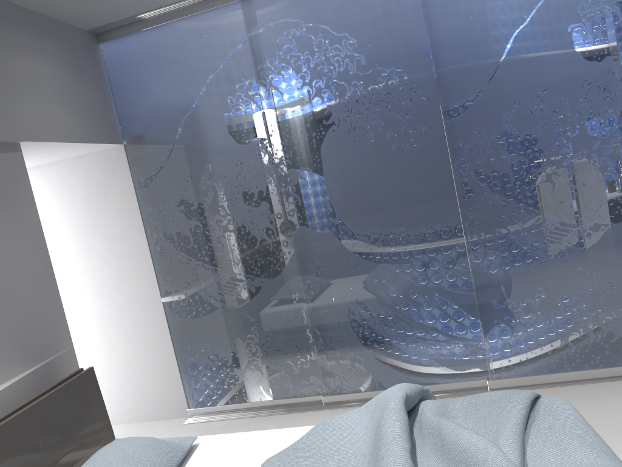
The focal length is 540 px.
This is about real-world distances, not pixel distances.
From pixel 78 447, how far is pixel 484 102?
2.76 metres

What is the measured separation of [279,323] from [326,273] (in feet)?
1.62

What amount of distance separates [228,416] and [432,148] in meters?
2.28

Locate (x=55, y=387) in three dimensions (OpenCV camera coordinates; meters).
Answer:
(-1.19, 0.71, 2.51)

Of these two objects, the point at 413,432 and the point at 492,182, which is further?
the point at 492,182

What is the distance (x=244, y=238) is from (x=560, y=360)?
2.09m

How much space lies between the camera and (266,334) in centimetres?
365

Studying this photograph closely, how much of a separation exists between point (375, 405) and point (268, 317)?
57.7 inches

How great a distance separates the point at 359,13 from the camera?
3.19 m

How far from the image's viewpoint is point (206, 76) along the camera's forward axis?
348 centimetres

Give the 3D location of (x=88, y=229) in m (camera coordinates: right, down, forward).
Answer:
(-1.59, -0.03, 3.87)

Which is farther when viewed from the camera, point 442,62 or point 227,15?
point 227,15

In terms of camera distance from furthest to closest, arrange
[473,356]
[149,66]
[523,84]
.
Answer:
[149,66] → [473,356] → [523,84]

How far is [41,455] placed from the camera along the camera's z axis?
2.27 meters

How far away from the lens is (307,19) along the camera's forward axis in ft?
10.7

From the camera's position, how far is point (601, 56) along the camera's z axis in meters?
2.92

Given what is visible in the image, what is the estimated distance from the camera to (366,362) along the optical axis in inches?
138

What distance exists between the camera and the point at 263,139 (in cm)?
346

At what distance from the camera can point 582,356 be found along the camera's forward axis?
317 centimetres

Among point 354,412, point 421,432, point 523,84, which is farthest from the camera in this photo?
point 523,84

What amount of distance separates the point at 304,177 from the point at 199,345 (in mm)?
1410

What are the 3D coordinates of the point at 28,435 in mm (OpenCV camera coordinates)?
(-1169, 834, 2232)

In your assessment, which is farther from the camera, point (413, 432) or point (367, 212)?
point (367, 212)
